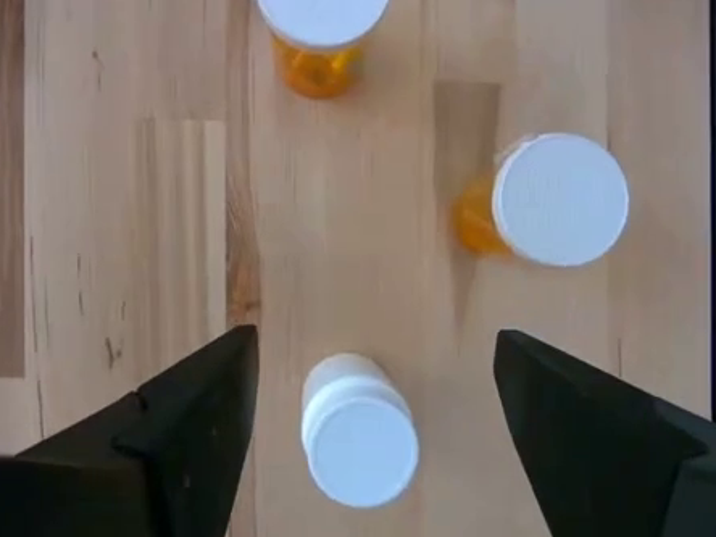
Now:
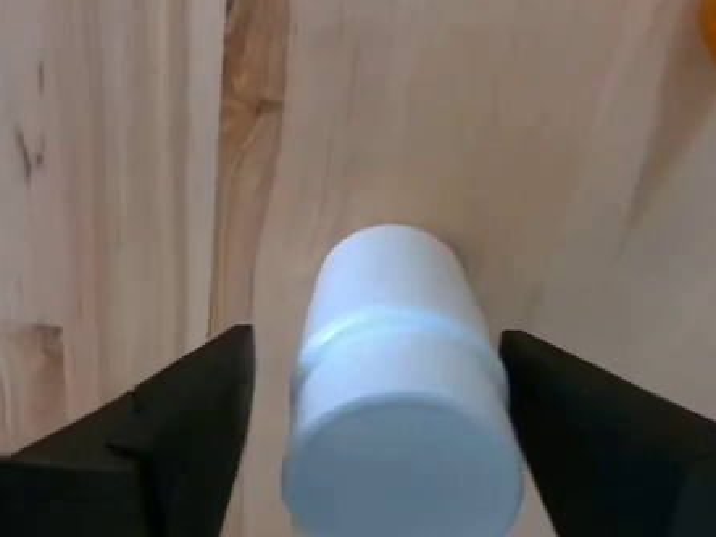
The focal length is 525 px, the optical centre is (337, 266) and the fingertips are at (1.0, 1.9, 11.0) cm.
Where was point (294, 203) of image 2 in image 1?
[273, 356]
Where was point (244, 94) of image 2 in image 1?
[239, 300]
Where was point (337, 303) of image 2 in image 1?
[313, 389]
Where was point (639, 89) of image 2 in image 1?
[439, 270]
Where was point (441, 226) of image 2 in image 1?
[363, 352]
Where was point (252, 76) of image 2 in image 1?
[242, 290]
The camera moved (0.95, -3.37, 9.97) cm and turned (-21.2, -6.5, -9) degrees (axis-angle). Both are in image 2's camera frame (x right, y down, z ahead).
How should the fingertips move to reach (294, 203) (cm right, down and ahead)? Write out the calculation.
Same point in image 1: (273, 356)
Lens distortion: small
Without the rotation = (273, 356) rotated by (21.2, 6.5, 9) degrees = (335, 154)
Disparity in y = 154 - 203 = -49 px
Pixels from centre = 154 - 266 = -112 px
Depth = (focal length * move down - pixels from centre * move ahead) / disparity = (525 * (-3.37) - (-112) * 9.97) / (-49) = (-1769.25 - (-1116.64)) / (-49) = -652.61 / (-49) = 13.3 cm
Right of the camera = (x - centre x) * depth / focal length = (294 - 337) * 13.3 / 525 = -1.1 cm
Down from the camera = (y - centre y) * depth / focal length = (203 - 266) * 13.3 / 525 = -1.6 cm
Offset = (right, down, depth) - fingertips = (-1.1, -1.6, 13.3) - (1.0, 1.9, 11.0) = (-2.1, -3.5, 2.3) cm
Between the fingers? no
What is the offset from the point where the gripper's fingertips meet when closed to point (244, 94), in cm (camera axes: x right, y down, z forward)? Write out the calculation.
Same point in image 1: (239, 300)
Lens distortion: small
Without the rotation = (239, 300) rotated by (21.2, 6.5, 9) degrees = (308, 90)
Disparity in x = 308 - 244 = 64 px
Pixels from centre = 308 - 337 = -29 px
Depth = (focal length * move right - pixels from centre * move ahead) / disparity = (525 * 0.95 - (-29) * 9.97) / 64 = (498.75 - (-289.13)) / 64 = 787.88 / 64 = 12.3 cm
Right of the camera = (x - centre x) * depth / focal length = (244 - 337) * 12.3 / 525 = -2.2 cm
Down from the camera = (y - centre y) * depth / focal length = (94 - 266) * 12.3 / 525 = -4.0 cm
Offset = (right, down, depth) - fingertips = (-2.2, -4.0, 12.3) - (1.0, 1.9, 11.0) = (-3.2, -5.9, 1.3) cm
Between the fingers? no
